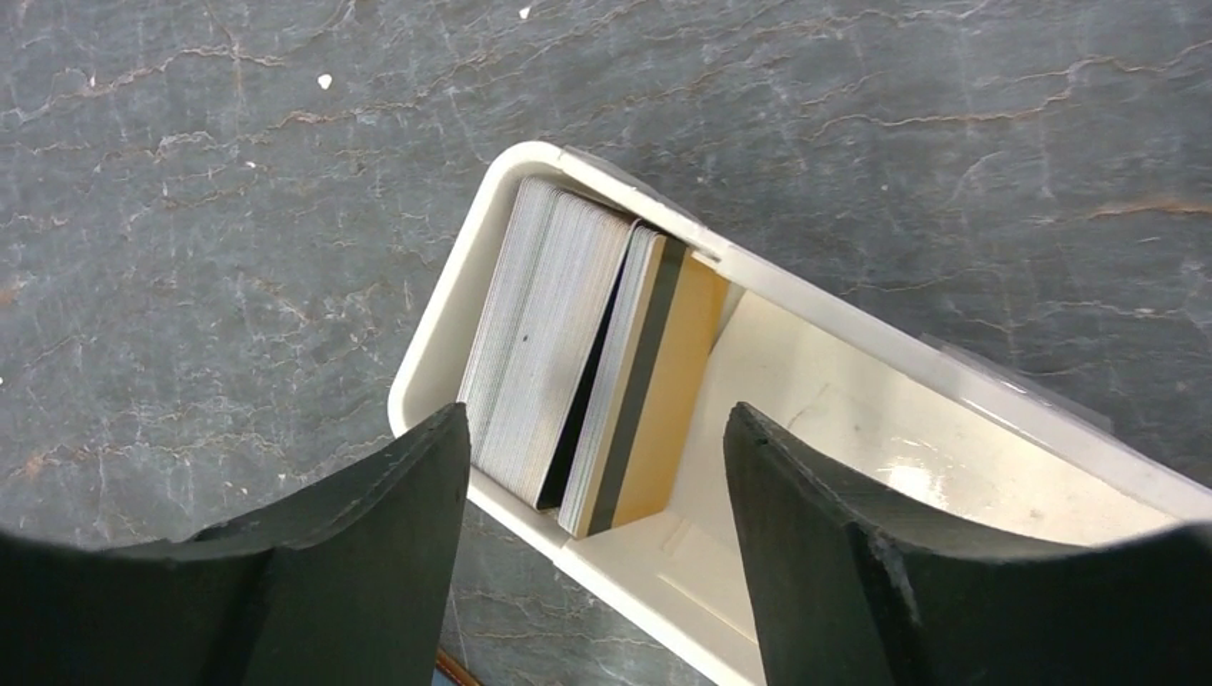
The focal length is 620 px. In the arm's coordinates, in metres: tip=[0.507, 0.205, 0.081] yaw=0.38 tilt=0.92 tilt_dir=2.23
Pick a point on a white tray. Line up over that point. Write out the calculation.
White tray: pixel (932, 425)
Where the gripper would land: (621, 406)
Gap right in the image ≈ 0.083 m
Gap up in the image ≈ -0.008 m
Image right, in the arm's axes = (cos(yaw), sin(yaw)) = (cos(0.38), sin(0.38)) = (0.929, 0.371)
Image up, in the arm's axes = (-sin(yaw), cos(yaw)) = (-0.371, 0.929)
Move = gap right * image right + gap up * image up = 0.083 * (0.929, 0.371) + (-0.008) * (-0.371, 0.929) = (0.080, 0.023) m
Goal = tip + move = (0.507, 0.205) + (0.080, 0.023) = (0.587, 0.228) m
Distance to move = sqrt(0.080^2 + 0.023^2) = 0.083 m
Lined up to begin with (within 0.02 m)? 0.083 >= 0.02, so no
